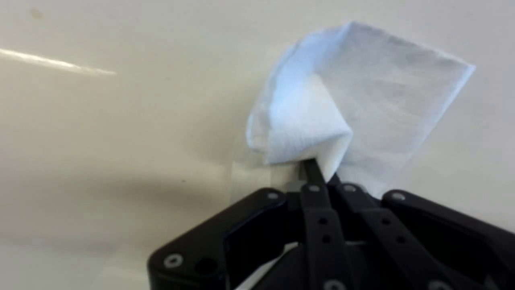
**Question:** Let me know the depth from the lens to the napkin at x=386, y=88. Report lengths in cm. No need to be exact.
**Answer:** 16

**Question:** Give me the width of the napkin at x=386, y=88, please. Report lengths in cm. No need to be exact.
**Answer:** 10

